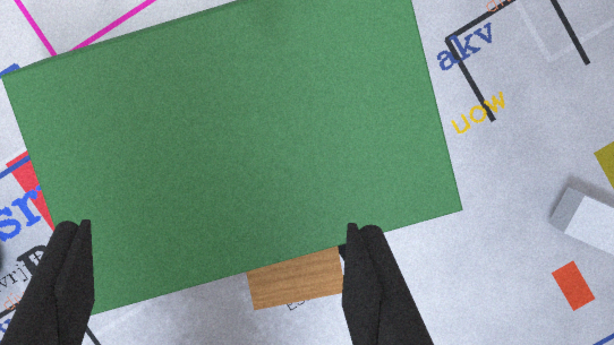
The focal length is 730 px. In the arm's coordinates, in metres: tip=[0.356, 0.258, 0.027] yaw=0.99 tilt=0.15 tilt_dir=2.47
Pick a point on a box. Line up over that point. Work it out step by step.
Box: at (240, 132)
Where the gripper would land: (215, 148)
Offset right in the image ~ 0.009 m
Offset up in the image ~ 0.006 m
Image right, in the arm's axes = (cos(yaw), sin(yaw)) = (cos(0.99), sin(0.99)) = (0.549, 0.836)
Image up, in the arm's axes = (-sin(yaw), cos(yaw)) = (-0.836, 0.549)
Move = offset right * image right + offset up * image up = 0.009 * (0.549, 0.836) + 0.006 * (-0.836, 0.549) = (0.000, 0.011) m
Goal = tip + move = (0.356, 0.258) + (0.000, 0.011) = (0.356, 0.269) m
Length of the move = sqrt(0.000**2 + 0.011**2) = 0.011 m
Lined up to begin with (within 0.02 m)? 0.011 < 0.02, so yes
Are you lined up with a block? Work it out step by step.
Block: at (297, 279)
Where the gripper would land: (215, 148)
Offset right in the image ~ 0.038 m
Offset up in the image ~ -0.072 m
Image right, in the arm's axes = (cos(yaw), sin(yaw)) = (cos(0.99), sin(0.99)) = (0.549, 0.836)
Image up, in the arm's axes = (-sin(yaw), cos(yaw)) = (-0.836, 0.549)
Move = offset right * image right + offset up * image up = 0.038 * (0.549, 0.836) + (-0.072) * (-0.836, 0.549) = (0.081, -0.008) m
Goal = tip + move = (0.356, 0.258) + (0.081, -0.008) = (0.437, 0.250) m
Length of the move = sqrt(0.081**2 + (-0.008)**2) = 0.081 m
Lined up (within 0.02 m)? 0.081 >= 0.02, so no
